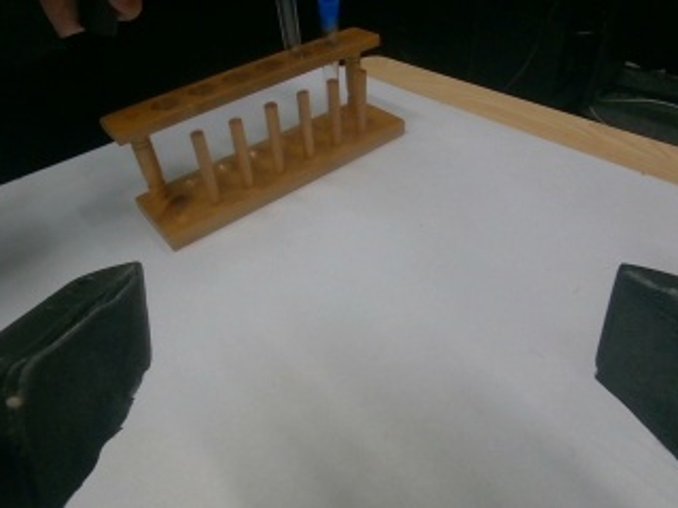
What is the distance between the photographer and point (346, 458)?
0.219 metres

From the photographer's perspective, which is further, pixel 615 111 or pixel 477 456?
pixel 615 111

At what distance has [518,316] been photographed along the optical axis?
27.4cm

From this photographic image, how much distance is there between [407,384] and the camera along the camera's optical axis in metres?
0.246

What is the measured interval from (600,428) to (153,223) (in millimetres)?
314

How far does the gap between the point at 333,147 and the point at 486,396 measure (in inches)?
9.69

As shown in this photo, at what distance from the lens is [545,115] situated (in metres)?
0.489

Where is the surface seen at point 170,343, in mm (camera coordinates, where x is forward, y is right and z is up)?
(275, -102, -54)

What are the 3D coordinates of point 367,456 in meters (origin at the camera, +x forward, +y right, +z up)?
(0.219, 0.013, -0.096)

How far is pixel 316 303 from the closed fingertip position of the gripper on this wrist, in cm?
18.2

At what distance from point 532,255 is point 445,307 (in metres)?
0.077

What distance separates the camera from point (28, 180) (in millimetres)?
428

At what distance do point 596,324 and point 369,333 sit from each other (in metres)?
0.129

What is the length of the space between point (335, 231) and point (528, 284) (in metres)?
0.136

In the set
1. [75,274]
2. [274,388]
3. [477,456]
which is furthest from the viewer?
[75,274]

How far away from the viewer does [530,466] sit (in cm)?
21.1

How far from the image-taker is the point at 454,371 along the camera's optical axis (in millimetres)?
250

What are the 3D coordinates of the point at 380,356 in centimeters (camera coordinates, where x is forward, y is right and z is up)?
(25.9, 2.3, -5.8)

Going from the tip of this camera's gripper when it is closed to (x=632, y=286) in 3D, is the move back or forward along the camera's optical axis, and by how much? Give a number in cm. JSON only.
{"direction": "back", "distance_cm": 3.1}

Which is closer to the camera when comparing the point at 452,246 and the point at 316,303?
the point at 316,303

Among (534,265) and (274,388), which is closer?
(274,388)

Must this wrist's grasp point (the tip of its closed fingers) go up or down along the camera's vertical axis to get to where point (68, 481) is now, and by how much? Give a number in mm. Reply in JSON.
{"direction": "down", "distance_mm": 26}

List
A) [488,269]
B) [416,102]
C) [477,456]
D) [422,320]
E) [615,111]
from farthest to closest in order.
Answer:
1. [615,111]
2. [416,102]
3. [488,269]
4. [422,320]
5. [477,456]

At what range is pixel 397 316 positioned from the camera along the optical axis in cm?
28.0

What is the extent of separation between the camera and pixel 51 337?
62 millimetres

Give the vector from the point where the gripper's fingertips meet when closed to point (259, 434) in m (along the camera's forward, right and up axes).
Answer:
(0.117, -0.045, -0.084)
